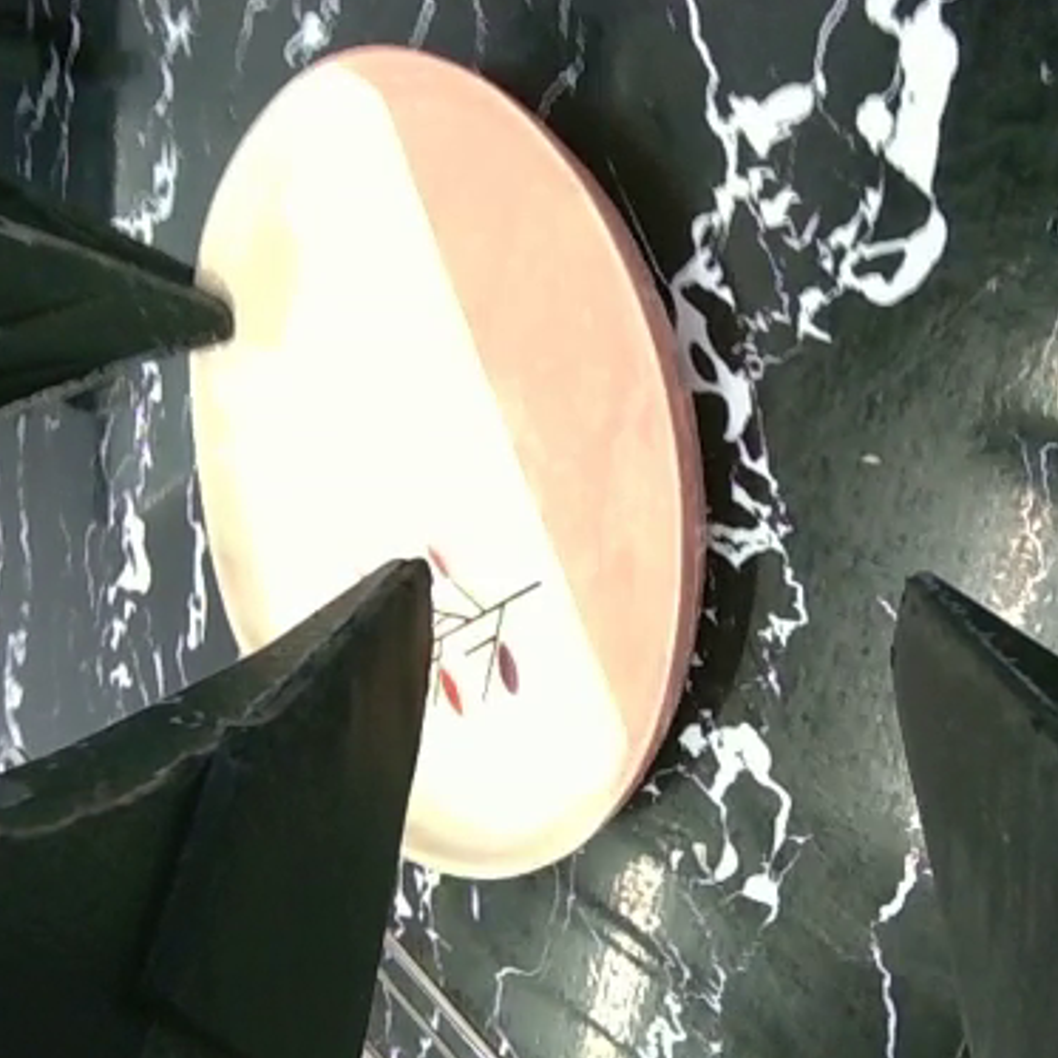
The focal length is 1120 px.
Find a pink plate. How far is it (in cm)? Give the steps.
Pixel: (443, 387)
Edges: (371, 50), (525, 873)
Size in the image = √((525 - 371)² + (873 - 50)²) = 837 px
True size ≈ 20.2 cm
Depth = focal length · true size / size in the image = 1120 · 20.2 / 837 = 27.0 cm
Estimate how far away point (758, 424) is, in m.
0.220
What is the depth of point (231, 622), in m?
0.360
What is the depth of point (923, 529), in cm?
19.8
